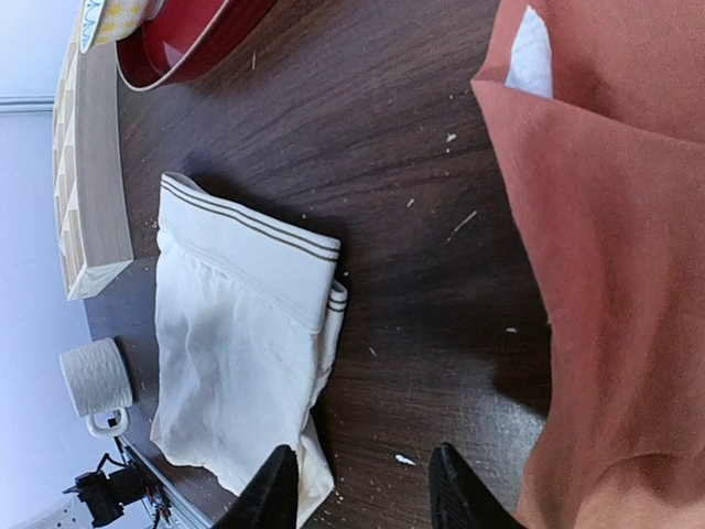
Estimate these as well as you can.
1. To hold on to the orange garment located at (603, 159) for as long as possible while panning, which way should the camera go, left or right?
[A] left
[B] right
B
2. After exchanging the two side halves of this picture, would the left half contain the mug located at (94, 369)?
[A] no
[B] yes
A
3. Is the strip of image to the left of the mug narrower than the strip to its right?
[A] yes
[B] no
A
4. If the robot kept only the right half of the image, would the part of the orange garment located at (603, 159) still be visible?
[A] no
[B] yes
B
